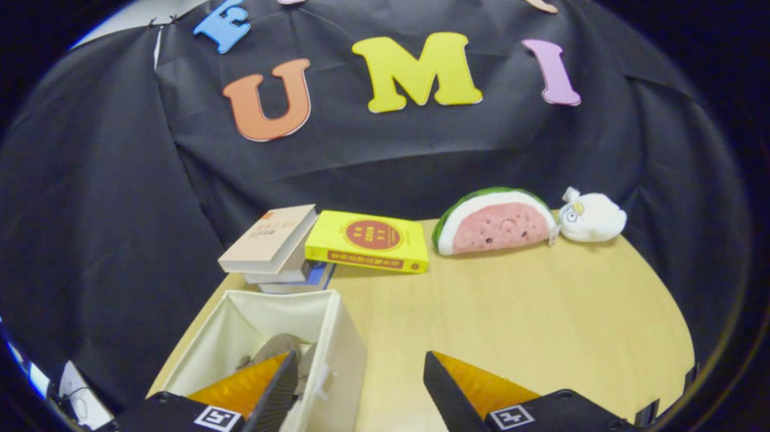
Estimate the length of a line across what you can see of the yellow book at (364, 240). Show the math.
True span: about 27.2 cm
Endpoints: (310, 233), (427, 249)
Apparent span = sqrt((427 - 310)^2 + (249 - 233)^2) = 118 px
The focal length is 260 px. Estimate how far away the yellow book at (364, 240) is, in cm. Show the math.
Depth = focal length * true span / apparent span = 260 * 27.2 / 118 = 59.9 cm
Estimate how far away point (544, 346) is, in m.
0.321
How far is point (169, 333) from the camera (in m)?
0.736
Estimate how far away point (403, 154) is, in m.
0.759
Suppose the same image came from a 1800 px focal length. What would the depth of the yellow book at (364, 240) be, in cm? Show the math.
Depth = focal length * true span / apparent span = 1800 * 27.2 / 118 = 414.9 cm
